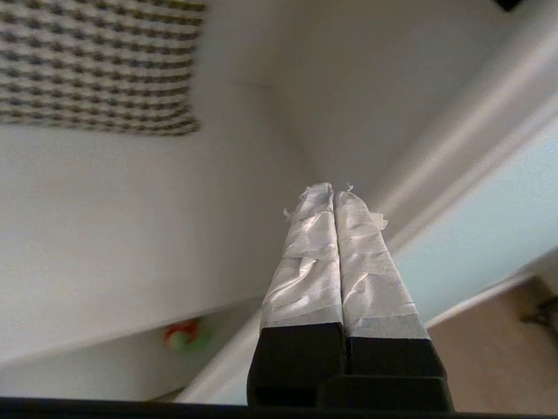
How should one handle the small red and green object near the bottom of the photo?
One should open the gripper, approach the object slowly, and close on it gently, as its material is not clear from the view.
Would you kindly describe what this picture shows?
The picture shows a gripper with two taped fingers held closed over pale surfaces, with a checked cloth-like item at the upper left, a small red and green object near the bottom, and a brown floor at the lower right.
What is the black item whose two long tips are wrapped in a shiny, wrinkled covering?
It is a gripper with two fingers.
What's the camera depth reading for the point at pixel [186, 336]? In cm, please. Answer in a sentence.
From the viewpoint of this photo, the point at pixel [186, 336] is 87.4 centimeters away.
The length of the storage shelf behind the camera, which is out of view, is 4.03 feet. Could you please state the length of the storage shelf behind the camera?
The storage shelf behind the camera is 4.03 feet long.
